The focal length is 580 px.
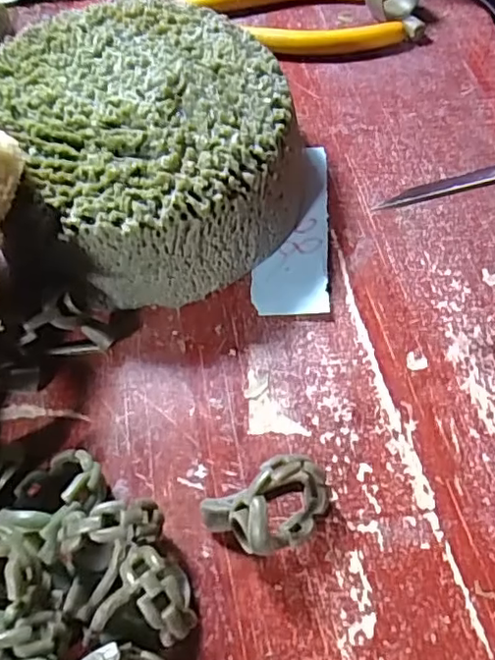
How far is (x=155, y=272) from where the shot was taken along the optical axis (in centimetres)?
18.2

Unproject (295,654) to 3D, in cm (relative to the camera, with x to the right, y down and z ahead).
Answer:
(1.3, 8.0, 15.4)

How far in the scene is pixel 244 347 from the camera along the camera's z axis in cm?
19.1

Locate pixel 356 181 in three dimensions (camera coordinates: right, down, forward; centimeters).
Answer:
(4.2, -5.8, 21.6)

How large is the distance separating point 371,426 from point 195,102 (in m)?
0.114

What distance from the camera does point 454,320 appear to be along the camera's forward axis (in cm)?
18.8

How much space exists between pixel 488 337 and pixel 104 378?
0.124 metres

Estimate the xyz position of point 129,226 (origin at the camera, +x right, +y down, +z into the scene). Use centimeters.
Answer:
(-3.2, -3.0, 16.6)

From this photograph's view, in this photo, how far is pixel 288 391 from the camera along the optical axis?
18.3 cm

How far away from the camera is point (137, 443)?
0.594 feet

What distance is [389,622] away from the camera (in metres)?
0.154

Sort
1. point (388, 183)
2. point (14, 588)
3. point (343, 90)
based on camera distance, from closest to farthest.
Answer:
point (14, 588)
point (388, 183)
point (343, 90)

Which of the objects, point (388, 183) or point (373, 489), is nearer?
point (373, 489)

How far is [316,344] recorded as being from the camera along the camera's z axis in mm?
189

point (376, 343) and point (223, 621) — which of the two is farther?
point (376, 343)

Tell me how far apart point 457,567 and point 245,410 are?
0.243ft

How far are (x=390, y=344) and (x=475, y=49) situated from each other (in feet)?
0.515

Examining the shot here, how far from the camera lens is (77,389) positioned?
19.0 centimetres

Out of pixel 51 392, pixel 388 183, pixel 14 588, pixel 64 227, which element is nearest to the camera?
pixel 14 588

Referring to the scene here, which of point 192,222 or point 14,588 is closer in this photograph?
point 14,588

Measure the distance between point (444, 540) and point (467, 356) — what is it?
0.056m

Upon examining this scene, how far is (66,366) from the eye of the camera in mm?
192
